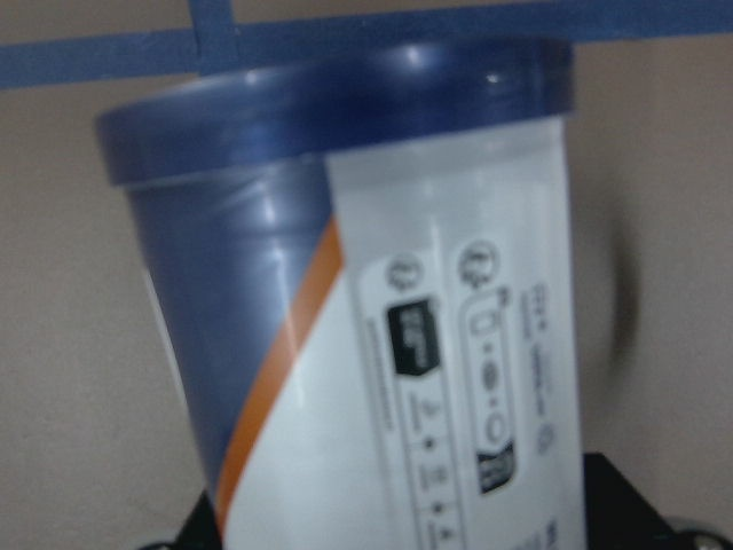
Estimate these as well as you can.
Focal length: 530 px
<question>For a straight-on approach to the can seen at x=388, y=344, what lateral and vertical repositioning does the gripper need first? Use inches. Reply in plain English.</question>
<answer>0.3 inches to the left and 2.3 inches up, then it's aligned.</answer>
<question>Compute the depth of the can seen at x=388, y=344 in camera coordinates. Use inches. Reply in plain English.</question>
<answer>I'd say 2.8 inches.</answer>
